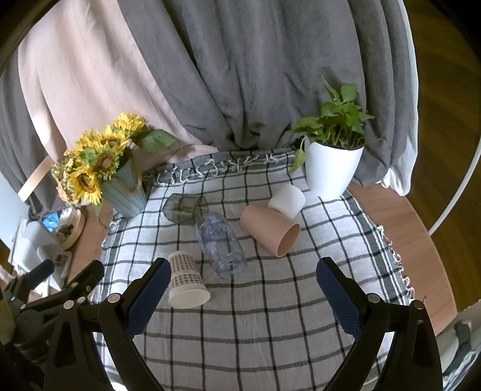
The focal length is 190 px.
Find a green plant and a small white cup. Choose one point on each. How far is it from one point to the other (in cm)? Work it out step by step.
Green plant: at (338, 128), depth ≈ 37.4 cm
Small white cup: at (288, 201), depth ≈ 40.6 cm
Difference in the image plane ≈ 21.8 cm
Depth difference = 40.6 − 37.4 = 3.2 cm
Distance = √(difference in the image plane² + depth difference²) = √(21.8² + 3.2²) = 22.0 cm
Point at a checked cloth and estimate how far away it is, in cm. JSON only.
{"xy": [268, 330], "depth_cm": 27.6}
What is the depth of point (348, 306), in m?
0.064
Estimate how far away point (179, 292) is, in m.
0.278
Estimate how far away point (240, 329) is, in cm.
28.4
